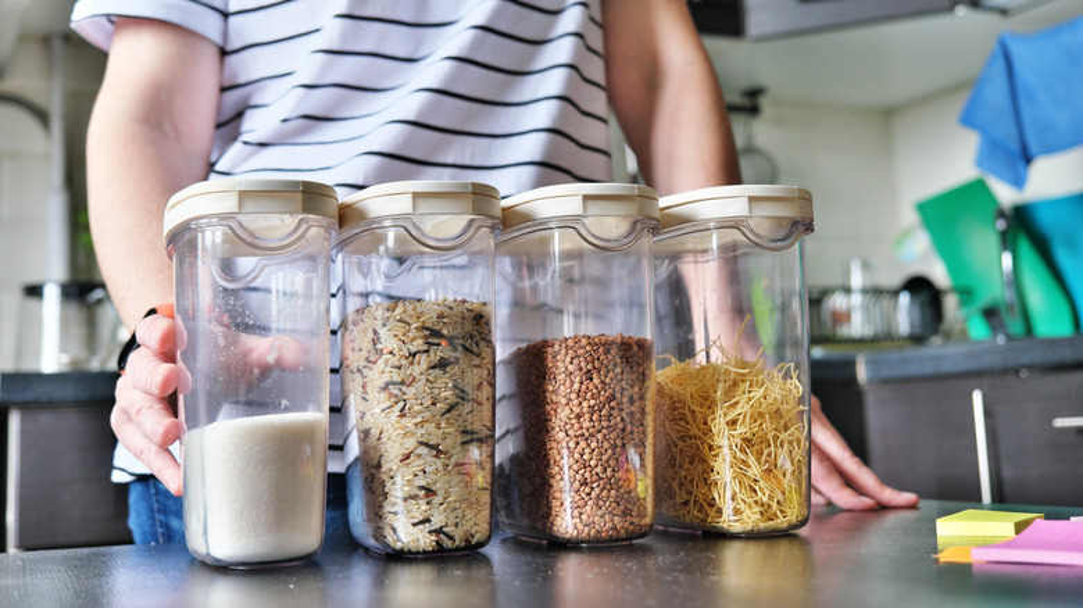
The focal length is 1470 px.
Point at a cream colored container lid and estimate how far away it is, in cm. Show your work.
Position in the image: (249, 200)
Edges: (165, 206), (336, 195)
Apparent span = √((336 − 165)² + (206 − 195)²) = 171 px
Physical span ≈ 10.0 cm
Depth = focal length × physical span / apparent span = 1470 × 10.0 / 171 = 86.0 cm
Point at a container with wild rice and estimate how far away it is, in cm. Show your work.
Position in the image: (420, 362)
Edges: (417, 182), (420, 554)
Apparent span = √((420 − 417)² + (554 − 182)²) = 372 px
Physical span ≈ 22.4 cm
Depth = focal length × physical span / apparent span = 1470 × 22.4 / 372 = 88.5 cm
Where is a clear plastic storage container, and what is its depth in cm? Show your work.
Position in the image: (254, 365)
Edges: (252, 182), (254, 565)
Apparent span = √((254 − 252)² + (565 − 182)²) = 383 px
Physical span ≈ 22.5 cm
Depth = focal length × physical span / apparent span = 1470 × 22.5 / 383 = 86.4 cm
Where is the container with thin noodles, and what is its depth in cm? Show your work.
Position in the image: (732, 361)
Edges: (732, 533), (735, 186)
Apparent span = √((735 − 732)² + (533 − 186)²) = 347 px
Physical span ≈ 23.0 cm
Depth = focal length × physical span / apparent span = 1470 × 23.0 / 347 = 97.4 cm
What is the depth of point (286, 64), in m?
1.166
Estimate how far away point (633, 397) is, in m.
0.918
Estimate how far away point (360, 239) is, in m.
0.916
